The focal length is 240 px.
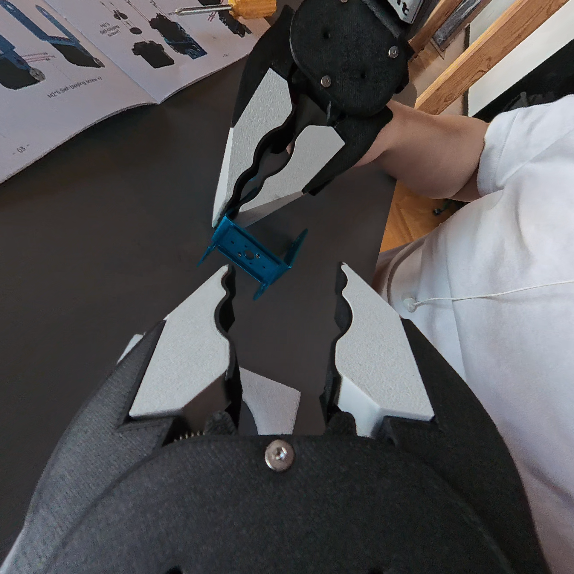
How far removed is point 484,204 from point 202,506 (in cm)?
30.1

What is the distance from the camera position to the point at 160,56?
20.5 cm

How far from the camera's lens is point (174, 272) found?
0.167 meters

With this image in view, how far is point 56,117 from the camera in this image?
149mm

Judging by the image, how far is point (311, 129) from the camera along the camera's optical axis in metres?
0.153

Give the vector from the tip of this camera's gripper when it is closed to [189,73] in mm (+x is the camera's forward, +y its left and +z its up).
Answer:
(63, 86, 177)

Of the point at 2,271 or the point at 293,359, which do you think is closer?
the point at 2,271

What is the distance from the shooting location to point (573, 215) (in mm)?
177

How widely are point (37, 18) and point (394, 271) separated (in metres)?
0.344

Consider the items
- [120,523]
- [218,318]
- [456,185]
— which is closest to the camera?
[120,523]

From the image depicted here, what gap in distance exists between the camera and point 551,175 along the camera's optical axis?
7.74 inches

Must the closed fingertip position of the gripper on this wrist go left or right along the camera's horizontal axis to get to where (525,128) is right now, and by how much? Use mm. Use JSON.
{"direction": "right", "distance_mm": 241}

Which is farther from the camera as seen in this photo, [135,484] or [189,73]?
[189,73]

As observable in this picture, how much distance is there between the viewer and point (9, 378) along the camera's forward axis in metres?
0.118

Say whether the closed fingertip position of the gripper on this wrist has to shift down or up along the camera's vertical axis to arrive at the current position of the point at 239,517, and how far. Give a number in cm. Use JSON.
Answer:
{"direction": "down", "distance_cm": 5.5}

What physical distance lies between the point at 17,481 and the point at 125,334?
0.075 m

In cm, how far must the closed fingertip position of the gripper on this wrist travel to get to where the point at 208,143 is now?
14.0

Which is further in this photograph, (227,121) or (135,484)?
(227,121)

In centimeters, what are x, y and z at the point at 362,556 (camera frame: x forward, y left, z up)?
(3.8, -1.2, -4.3)

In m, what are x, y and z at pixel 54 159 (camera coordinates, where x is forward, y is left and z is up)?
(0.151, 0.146, 0.080)

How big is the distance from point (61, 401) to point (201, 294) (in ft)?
0.325

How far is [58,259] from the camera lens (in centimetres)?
13.9

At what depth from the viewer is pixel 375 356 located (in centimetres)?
7.6

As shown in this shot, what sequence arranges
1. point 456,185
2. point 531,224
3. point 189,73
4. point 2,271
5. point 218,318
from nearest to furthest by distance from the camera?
point 218,318
point 2,271
point 531,224
point 189,73
point 456,185

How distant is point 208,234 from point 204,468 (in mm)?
164

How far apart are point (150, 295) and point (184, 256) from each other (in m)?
0.035

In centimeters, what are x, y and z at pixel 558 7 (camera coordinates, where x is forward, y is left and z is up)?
(137.6, -155.3, 160.0)
